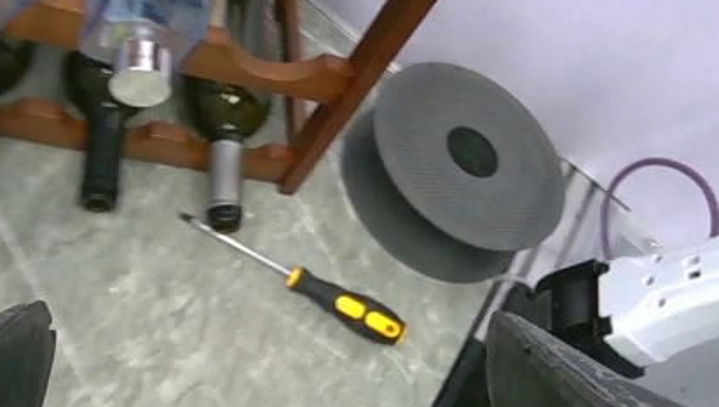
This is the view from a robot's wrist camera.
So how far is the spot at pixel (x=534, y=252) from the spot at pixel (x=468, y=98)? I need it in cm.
16 cm
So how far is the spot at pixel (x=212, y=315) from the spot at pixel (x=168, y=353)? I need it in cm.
5 cm
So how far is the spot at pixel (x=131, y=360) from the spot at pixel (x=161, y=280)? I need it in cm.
7 cm
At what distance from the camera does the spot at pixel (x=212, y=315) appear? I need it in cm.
56 cm
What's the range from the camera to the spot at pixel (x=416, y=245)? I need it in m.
0.68 m
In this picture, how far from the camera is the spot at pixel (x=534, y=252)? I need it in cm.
75 cm
